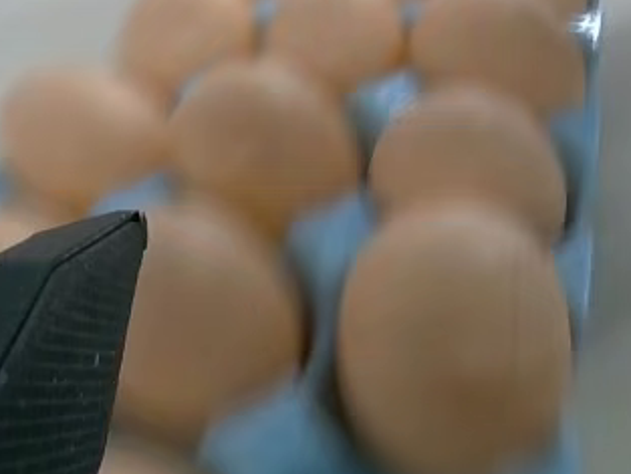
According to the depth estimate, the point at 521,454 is 12.4 cm from the camera.
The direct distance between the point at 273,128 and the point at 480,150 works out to 4.4 cm.
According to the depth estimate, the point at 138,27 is 20.9 cm from the camera.
